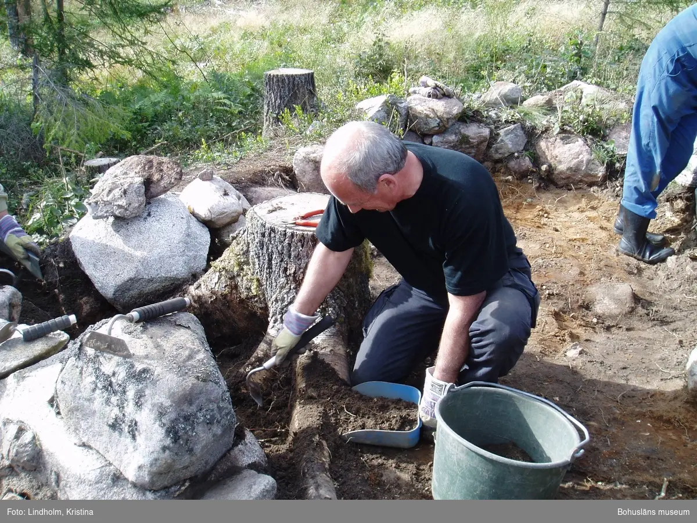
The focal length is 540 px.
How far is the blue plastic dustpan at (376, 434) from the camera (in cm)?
232.8
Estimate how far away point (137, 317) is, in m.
1.936
